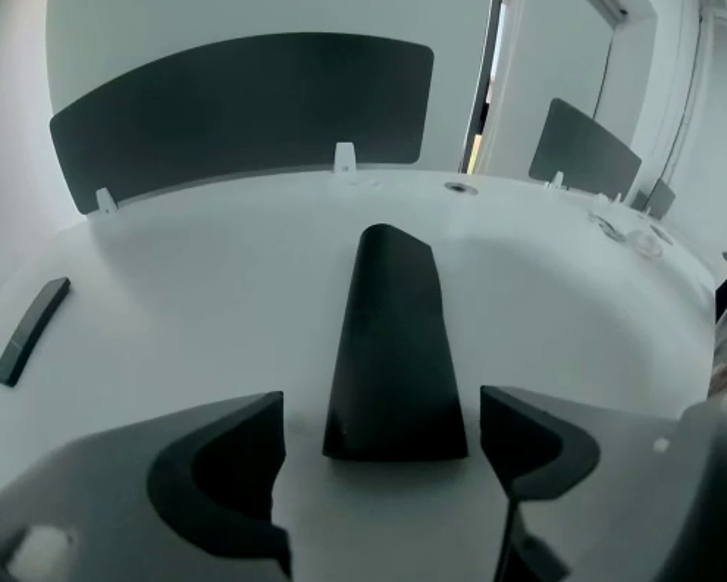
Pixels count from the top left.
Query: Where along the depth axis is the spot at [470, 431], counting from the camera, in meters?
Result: 0.105 m
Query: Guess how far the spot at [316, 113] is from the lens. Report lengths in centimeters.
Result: 32.9 cm
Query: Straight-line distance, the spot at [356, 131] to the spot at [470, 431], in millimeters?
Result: 464 mm
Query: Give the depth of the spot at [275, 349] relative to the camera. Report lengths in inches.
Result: 5.7 in
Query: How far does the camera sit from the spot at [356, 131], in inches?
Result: 14.3 in
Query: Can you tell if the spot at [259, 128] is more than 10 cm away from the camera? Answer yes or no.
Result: yes
